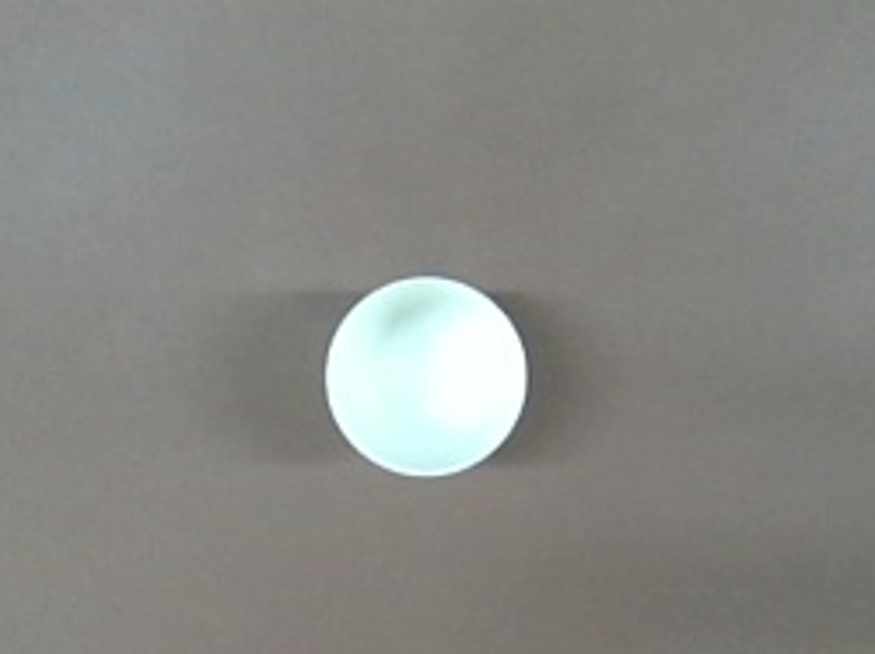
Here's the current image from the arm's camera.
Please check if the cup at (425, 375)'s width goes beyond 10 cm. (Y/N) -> N
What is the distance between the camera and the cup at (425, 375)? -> about 546 mm
